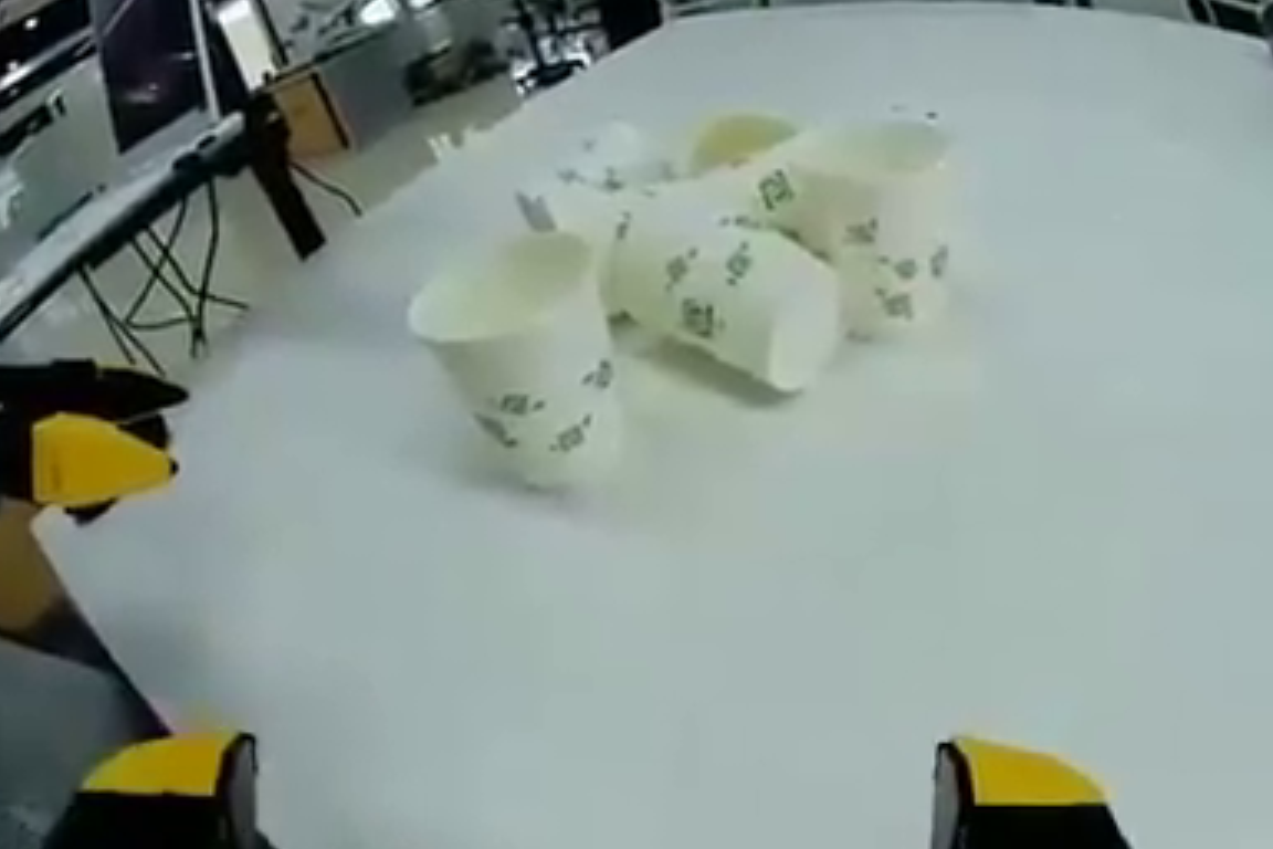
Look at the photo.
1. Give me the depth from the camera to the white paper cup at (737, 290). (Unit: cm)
26.1 cm
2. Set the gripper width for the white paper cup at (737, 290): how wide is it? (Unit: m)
0.056 m
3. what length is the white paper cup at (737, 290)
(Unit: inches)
4.1 in
